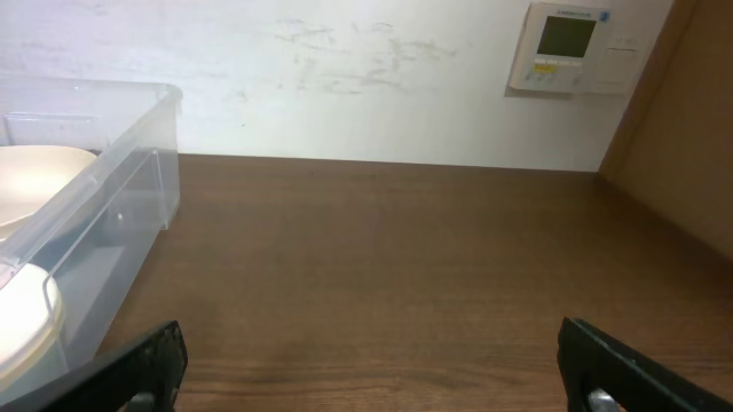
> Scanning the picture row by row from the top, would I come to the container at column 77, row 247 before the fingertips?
yes
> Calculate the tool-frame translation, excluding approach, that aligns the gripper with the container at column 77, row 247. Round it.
left by 18 cm, down by 5 cm
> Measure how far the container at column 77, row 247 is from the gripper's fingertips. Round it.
22 cm
